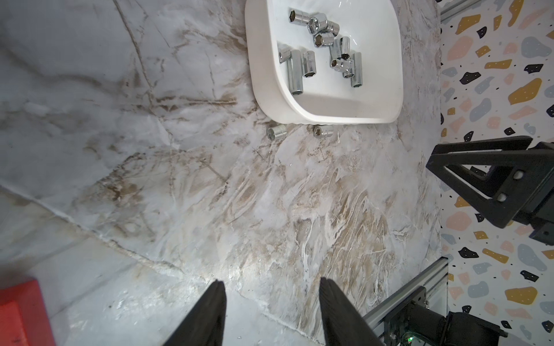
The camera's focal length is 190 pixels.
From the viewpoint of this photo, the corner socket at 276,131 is 22.8 cm away.
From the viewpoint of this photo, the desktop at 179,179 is 18.3 cm away.
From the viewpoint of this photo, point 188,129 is 18.7 cm away.
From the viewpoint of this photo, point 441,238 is 63.1 cm away.
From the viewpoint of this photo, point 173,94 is 18.0 cm away.
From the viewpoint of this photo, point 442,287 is 59.7 cm away.
